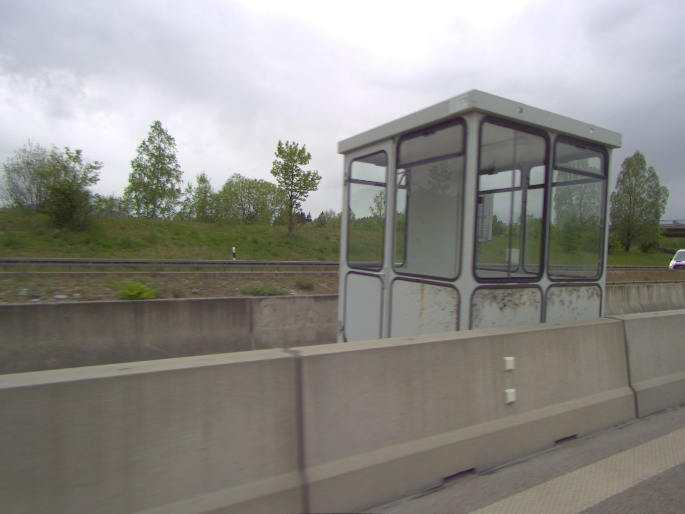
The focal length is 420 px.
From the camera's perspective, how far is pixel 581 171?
177 inches

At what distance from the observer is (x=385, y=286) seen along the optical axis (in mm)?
4675

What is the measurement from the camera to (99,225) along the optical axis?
81.9ft

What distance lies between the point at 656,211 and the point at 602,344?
7231cm

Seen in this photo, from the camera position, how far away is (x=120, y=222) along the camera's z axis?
1046 inches

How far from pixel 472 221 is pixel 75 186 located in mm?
25767

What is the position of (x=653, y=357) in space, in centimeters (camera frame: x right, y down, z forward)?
(322, 101, 437)

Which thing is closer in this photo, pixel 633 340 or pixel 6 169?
pixel 633 340

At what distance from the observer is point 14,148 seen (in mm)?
26070

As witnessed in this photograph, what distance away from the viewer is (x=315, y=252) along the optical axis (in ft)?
95.6

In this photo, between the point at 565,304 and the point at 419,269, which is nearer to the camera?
the point at 565,304

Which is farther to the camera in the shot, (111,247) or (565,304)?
(111,247)

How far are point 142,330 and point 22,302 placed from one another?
1.40 metres

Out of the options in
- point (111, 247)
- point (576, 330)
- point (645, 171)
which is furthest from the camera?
point (645, 171)

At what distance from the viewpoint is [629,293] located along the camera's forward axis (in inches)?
454

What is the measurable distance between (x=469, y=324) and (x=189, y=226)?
27.7m

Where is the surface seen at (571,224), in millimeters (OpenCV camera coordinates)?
(28178, -3870, 51921)

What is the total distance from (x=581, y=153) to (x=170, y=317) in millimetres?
5398

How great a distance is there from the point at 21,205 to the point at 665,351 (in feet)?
107

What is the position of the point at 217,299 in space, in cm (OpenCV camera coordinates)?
(-176, 57, 592)

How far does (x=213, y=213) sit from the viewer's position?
1313 inches

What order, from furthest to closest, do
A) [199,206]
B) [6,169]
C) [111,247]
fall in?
[199,206] → [6,169] → [111,247]

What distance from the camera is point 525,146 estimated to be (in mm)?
4598
